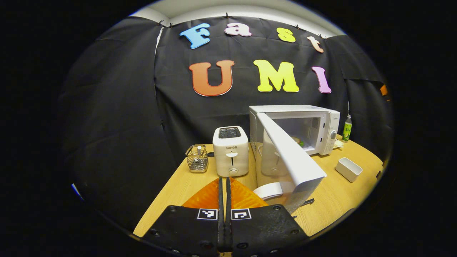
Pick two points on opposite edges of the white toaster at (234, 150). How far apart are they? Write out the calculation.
Real size ≈ 11.3 cm
Edge pixels: (214, 153), (249, 149)
Apparent size = √((249 − 214)² + (153 − 149)²) = 35 px
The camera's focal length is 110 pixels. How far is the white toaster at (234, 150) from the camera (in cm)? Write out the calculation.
Distance = focal length × real size ÷ apparent size = 110 × 11.3 ÷ 35 = 35.5 cm
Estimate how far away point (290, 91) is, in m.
0.720
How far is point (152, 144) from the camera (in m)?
0.597
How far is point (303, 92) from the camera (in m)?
0.707
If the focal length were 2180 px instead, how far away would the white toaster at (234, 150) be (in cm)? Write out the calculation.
Distance = focal length × real size ÷ apparent size = 2180 × 11.3 ÷ 35 = 703.8 cm
